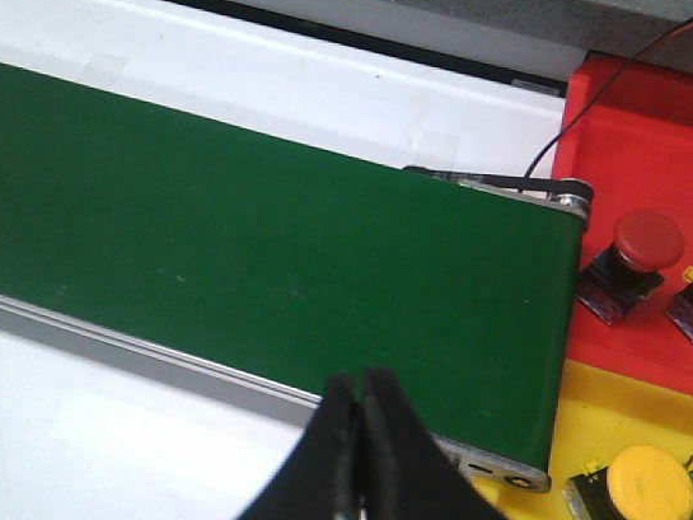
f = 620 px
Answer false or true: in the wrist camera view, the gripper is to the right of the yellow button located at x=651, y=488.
False.

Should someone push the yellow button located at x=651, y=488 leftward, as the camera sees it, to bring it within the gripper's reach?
Yes.

